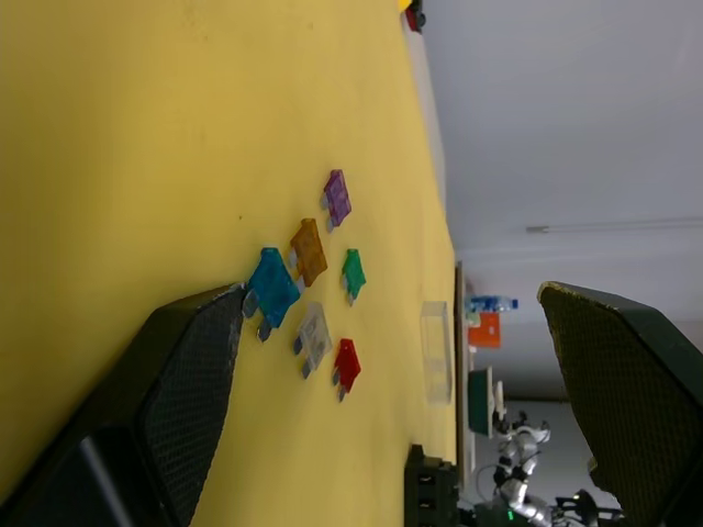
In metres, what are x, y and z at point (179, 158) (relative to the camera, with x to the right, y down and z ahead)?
(-0.035, -0.022, 0.087)

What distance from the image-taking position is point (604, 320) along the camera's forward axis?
0.07m

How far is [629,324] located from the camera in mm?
68

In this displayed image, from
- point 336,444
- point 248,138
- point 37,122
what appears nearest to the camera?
point 37,122

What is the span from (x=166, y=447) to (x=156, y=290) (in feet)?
0.10

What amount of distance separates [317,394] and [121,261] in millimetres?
98

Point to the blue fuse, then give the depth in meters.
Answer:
[271, 290], 0.119 meters

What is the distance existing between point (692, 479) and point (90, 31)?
11.0 cm

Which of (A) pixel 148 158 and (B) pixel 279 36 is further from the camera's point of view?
(B) pixel 279 36

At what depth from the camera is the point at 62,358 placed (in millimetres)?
60

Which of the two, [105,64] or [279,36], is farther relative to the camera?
[279,36]

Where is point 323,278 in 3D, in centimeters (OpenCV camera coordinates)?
(-1.1, 0.5, 16.2)

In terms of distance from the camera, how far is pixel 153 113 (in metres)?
0.08

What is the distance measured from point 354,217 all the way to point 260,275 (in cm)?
9.9

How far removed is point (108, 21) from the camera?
0.07 metres

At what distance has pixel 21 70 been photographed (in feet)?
0.19

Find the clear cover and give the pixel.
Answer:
(438, 349)

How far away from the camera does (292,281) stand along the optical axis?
5.15 inches

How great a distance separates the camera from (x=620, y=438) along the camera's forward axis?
0.227ft
